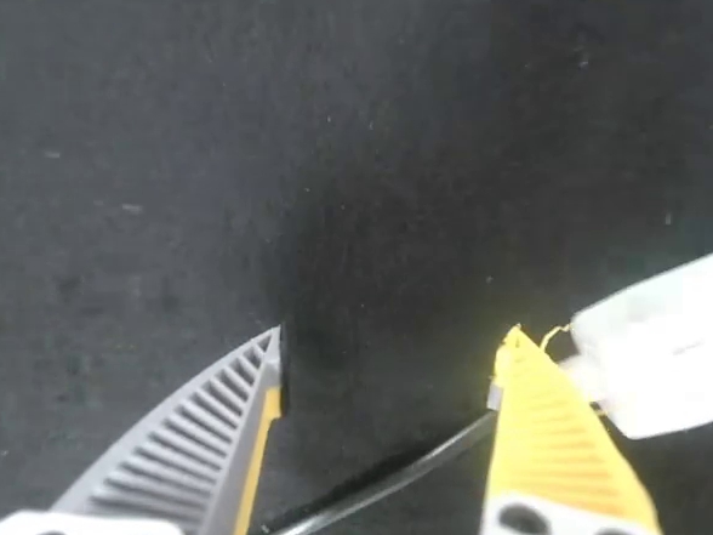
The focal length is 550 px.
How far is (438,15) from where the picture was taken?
0.122m

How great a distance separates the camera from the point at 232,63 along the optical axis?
0.392 feet

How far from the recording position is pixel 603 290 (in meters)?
0.137

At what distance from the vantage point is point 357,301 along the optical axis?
0.433ft

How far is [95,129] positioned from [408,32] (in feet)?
0.235

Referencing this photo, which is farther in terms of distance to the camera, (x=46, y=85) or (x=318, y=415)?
(x=318, y=415)

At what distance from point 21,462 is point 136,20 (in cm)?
10.7

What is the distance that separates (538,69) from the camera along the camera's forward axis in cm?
12.6

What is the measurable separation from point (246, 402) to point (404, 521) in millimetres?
67

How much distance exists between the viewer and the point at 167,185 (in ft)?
0.402

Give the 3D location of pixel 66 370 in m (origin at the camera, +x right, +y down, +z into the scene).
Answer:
(-0.068, 0.024, 0.128)

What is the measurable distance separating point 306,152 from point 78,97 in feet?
0.164

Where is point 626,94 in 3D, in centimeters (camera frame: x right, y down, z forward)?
(6.2, -4.0, 12.9)

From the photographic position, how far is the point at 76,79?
0.117 m

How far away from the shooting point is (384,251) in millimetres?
130

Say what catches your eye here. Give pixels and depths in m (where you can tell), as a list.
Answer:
- outlet block (677, 362): 0.125 m
- thin black cord (368, 495)
